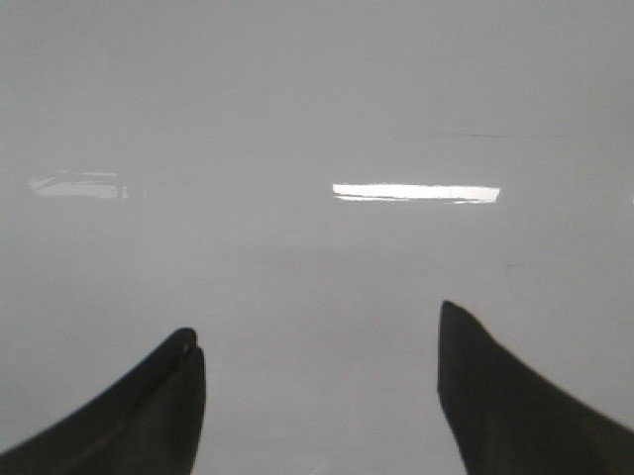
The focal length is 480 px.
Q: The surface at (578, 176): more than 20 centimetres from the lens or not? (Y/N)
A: Y
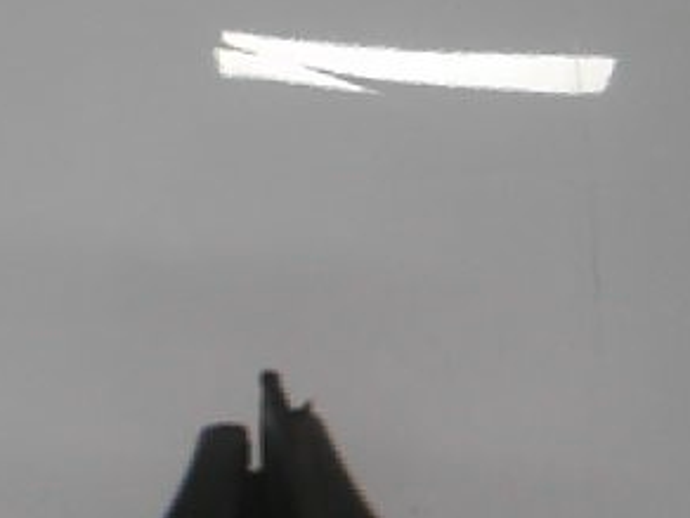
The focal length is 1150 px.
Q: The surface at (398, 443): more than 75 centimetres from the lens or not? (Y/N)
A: N
